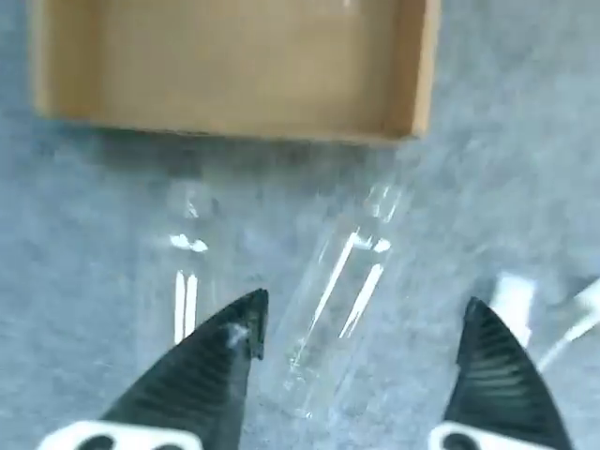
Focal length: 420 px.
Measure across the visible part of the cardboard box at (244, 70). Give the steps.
Actual size: about 16.1 cm
Edge pixels: (32, 70), (433, 70)
Size in the image = 433 - 32 = 401 px
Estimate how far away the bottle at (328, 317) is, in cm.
23.0
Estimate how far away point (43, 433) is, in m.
0.240
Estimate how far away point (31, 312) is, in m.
0.230
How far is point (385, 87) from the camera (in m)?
0.207
